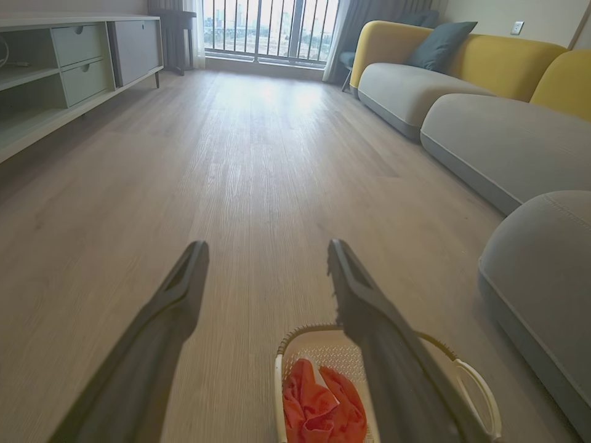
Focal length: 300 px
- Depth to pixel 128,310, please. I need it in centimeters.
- about 66.1 cm
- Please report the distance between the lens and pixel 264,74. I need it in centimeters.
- about 350.0 cm
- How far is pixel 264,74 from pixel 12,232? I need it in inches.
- about 128.3 in
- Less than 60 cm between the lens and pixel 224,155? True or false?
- false
